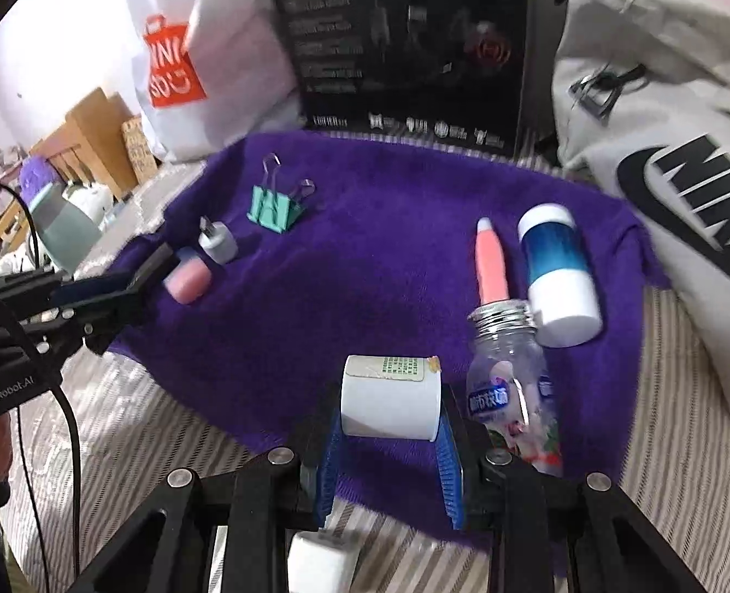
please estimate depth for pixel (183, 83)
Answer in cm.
Approximately 23.2 cm.
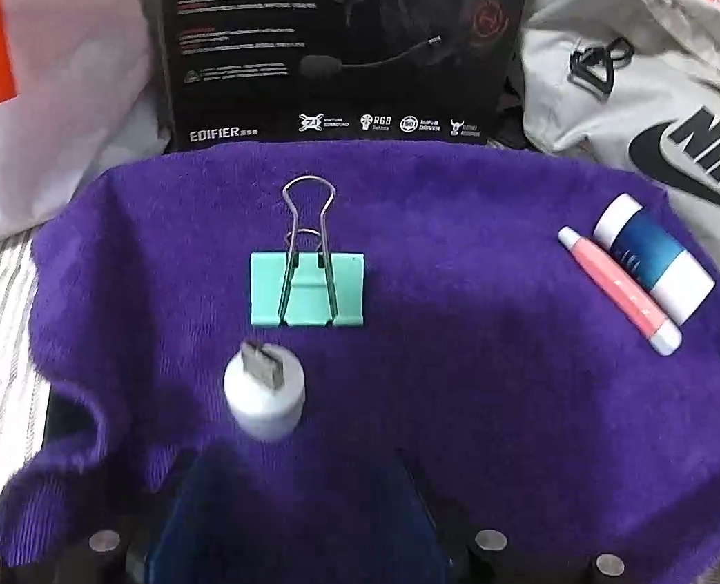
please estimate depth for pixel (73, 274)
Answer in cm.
Approximately 11.9 cm.
